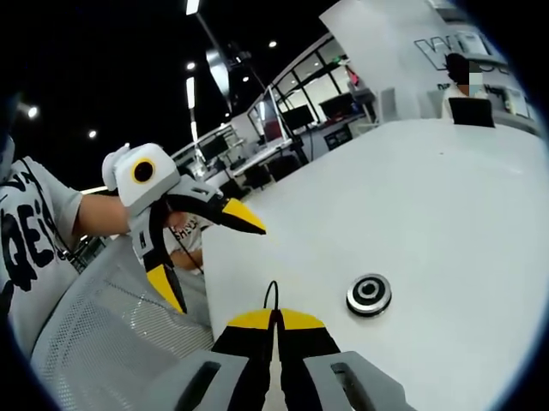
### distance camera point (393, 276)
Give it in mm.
approximately 156 millimeters

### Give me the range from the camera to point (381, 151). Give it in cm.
approximately 46.5 centimeters

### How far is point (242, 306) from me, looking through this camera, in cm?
approximately 22.0 centimeters

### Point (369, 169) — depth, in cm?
approximately 39.2 centimeters

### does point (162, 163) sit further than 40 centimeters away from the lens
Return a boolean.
false

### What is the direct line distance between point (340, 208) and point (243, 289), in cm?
approximately 21.5 centimeters

